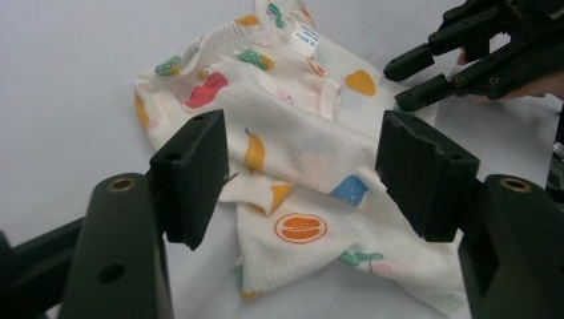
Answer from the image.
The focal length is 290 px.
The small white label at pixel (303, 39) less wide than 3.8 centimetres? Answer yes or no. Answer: yes
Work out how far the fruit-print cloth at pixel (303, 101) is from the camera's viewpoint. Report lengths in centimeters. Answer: 21 centimetres
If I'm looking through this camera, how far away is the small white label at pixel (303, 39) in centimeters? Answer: 21 centimetres
